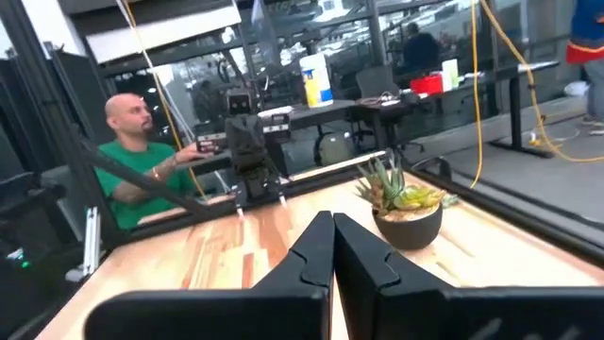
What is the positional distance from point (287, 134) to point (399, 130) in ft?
11.00

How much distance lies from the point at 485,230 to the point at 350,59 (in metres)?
3.50

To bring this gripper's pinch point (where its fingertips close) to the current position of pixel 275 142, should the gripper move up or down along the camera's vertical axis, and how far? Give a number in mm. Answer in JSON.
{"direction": "up", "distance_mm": 74}

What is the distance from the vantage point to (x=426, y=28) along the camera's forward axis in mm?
3641

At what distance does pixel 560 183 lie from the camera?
2.23m

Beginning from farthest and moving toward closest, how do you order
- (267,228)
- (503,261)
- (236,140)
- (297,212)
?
(297,212), (267,228), (236,140), (503,261)

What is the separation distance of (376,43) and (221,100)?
3433mm

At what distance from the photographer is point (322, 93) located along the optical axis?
1.32m

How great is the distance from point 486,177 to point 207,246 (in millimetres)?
2679

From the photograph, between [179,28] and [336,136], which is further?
[336,136]

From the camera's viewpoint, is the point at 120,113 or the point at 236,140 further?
the point at 120,113

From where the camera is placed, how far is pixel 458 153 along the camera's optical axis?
3.40 meters

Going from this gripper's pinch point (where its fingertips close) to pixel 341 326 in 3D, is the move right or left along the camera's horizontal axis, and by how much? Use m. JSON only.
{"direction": "right", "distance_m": 0.027}

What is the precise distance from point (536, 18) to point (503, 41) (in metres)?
0.53

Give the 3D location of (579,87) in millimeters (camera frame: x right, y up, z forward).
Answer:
(3227, 979, 3595)

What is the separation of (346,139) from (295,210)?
128.60 inches

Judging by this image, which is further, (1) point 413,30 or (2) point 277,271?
(1) point 413,30

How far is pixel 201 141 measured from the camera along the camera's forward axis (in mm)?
592

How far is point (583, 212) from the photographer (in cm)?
183.7

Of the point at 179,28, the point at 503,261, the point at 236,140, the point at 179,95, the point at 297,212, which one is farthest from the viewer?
the point at 179,95

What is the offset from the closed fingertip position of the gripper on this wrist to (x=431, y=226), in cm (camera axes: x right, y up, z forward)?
(16.1, -6.0, 31.5)

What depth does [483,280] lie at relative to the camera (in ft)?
1.17

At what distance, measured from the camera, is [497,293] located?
0.04 meters

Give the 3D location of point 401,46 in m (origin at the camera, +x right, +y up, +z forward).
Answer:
(1.126, 1.481, 3.667)

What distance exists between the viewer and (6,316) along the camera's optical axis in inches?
73.18

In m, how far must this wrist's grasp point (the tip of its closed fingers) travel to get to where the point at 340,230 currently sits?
0.02

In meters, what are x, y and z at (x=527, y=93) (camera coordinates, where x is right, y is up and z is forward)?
(2.451, 0.849, 3.389)
